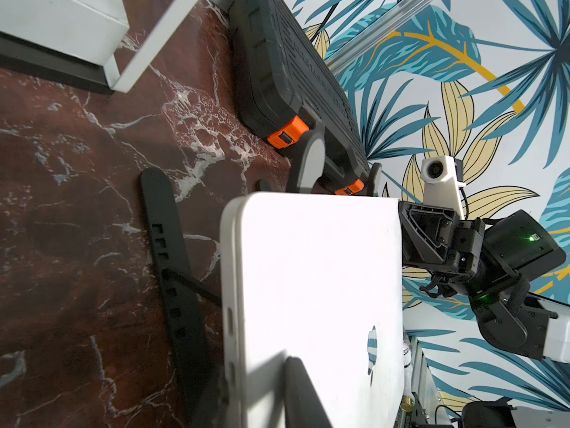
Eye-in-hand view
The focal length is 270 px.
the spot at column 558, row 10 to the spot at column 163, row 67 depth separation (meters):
0.327
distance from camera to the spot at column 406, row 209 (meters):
0.325
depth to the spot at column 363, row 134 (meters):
0.795
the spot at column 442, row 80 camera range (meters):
0.700
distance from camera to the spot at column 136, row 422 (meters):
0.150
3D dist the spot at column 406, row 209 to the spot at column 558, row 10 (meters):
0.616
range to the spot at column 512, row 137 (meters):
0.646
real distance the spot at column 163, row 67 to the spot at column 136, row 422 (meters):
0.294
